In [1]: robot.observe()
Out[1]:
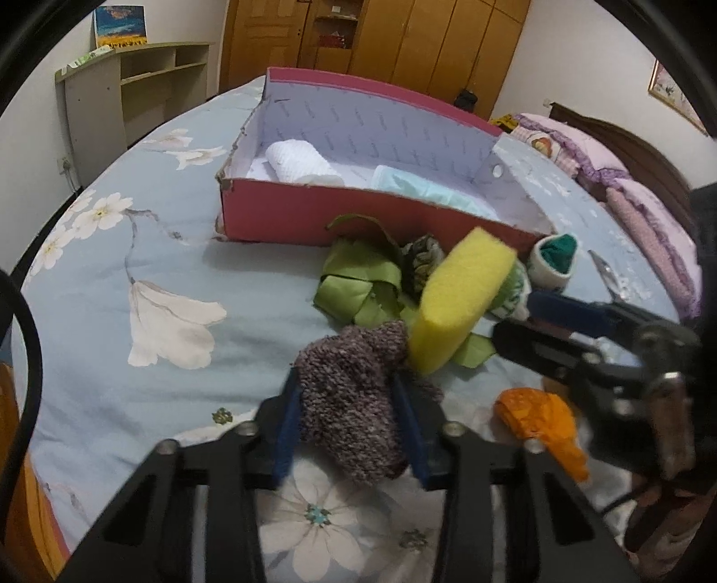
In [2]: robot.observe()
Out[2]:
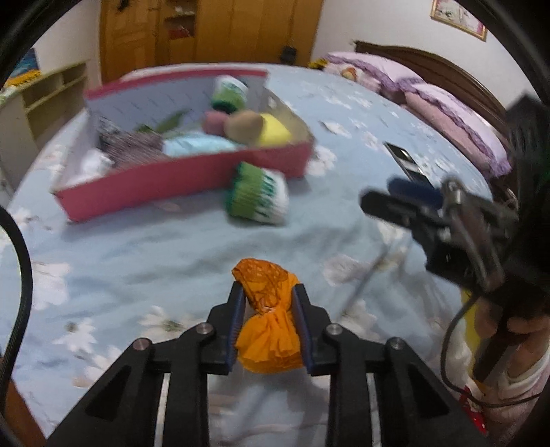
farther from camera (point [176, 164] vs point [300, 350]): Point [176, 164]
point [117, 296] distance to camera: 127 millimetres
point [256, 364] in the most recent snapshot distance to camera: 81 millimetres
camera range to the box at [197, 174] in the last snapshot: 180 millimetres
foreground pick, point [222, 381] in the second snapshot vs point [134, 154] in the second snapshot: Point [222, 381] in the second snapshot
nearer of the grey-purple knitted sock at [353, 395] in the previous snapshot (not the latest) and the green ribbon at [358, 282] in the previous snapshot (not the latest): The grey-purple knitted sock
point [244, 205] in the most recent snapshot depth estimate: 179 millimetres
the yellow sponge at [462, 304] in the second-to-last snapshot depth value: 99 millimetres
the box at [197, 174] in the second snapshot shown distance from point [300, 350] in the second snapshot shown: 164 millimetres
